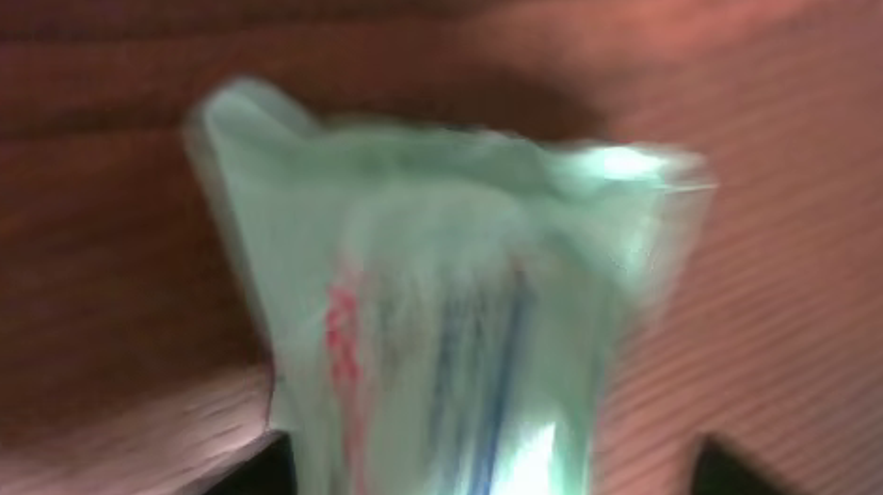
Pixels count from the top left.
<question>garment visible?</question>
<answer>no</answer>
